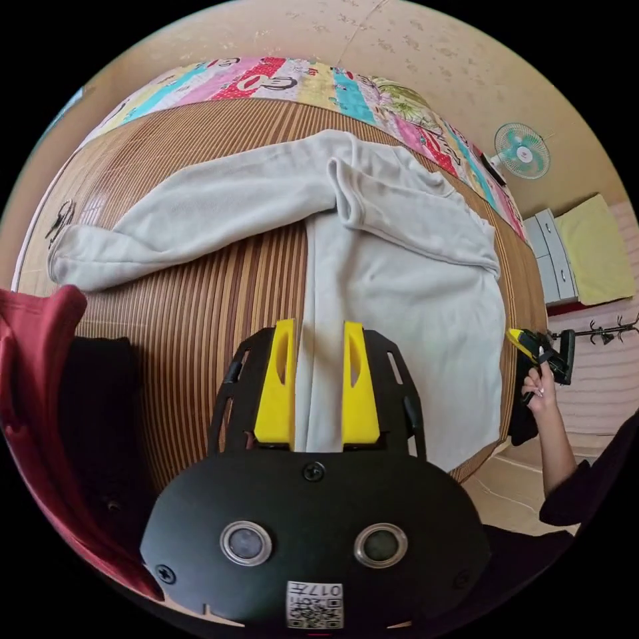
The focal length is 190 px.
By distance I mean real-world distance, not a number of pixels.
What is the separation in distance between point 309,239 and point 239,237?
0.087 meters

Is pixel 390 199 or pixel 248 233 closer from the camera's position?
pixel 248 233

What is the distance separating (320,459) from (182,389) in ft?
0.658

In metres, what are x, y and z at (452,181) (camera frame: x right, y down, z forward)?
(0.410, -0.456, 0.397)

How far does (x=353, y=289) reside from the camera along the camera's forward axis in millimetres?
229

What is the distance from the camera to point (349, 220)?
0.700 feet

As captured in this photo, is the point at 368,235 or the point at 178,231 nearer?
the point at 178,231

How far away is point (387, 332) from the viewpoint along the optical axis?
236 mm

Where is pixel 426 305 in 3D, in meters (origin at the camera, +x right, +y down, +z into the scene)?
(0.160, -0.033, 0.262)

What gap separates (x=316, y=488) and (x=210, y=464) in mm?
35

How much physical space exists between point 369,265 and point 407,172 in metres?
0.275

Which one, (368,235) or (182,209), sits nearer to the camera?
(182,209)

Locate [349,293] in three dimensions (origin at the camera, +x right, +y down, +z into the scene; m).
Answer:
(0.033, -0.040, 0.226)

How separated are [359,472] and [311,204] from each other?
0.256 meters

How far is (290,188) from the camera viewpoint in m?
0.205

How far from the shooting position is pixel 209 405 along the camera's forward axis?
6.99 inches

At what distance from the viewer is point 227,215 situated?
184mm

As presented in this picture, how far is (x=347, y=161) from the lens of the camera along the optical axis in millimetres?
252

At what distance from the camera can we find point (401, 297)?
24.8 centimetres

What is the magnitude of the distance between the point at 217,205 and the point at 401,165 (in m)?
0.365

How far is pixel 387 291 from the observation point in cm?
24.1
